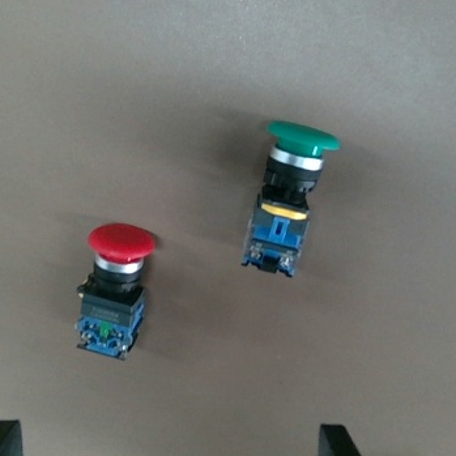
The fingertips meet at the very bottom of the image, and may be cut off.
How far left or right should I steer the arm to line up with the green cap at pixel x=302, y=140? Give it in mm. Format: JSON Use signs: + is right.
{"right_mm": 60}
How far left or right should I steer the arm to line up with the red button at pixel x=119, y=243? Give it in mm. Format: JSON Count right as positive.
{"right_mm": -40}
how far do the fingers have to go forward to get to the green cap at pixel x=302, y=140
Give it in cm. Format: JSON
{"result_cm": 10.5}
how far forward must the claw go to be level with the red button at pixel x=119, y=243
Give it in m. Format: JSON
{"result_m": 0.137}
